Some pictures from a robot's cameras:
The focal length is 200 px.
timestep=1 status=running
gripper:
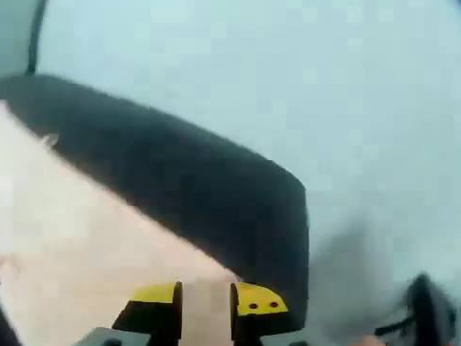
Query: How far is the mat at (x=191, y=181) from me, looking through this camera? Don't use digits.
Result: Eleven inches.
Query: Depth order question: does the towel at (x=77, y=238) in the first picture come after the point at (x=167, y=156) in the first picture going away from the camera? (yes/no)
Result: No.
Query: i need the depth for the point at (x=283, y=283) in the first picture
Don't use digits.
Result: Eight inches.
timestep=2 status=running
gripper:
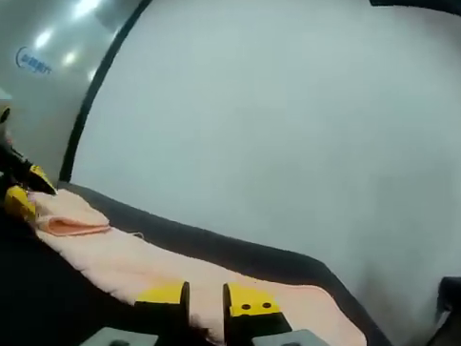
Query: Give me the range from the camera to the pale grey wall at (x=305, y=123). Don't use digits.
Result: Twenty-five inches.
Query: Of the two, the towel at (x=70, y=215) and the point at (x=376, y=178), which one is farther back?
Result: The point at (x=376, y=178).
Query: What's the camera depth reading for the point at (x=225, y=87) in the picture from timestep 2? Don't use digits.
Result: Twenty-nine inches.
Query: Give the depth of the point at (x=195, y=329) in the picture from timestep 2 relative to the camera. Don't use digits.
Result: Five inches.
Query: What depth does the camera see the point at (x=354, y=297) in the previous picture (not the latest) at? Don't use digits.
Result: Twenty-two inches.
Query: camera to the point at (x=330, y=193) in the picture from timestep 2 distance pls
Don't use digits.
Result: Twenty-three inches.
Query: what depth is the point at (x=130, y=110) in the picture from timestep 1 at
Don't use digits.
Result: Seventeen inches.
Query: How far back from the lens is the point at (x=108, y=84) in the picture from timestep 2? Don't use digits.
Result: Thirty-seven inches.
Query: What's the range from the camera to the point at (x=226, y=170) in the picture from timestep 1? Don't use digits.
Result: Fourteen inches.
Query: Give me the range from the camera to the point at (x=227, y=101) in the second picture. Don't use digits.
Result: Twenty-nine inches.
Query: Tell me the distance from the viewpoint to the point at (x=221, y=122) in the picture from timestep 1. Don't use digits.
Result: Nineteen inches.
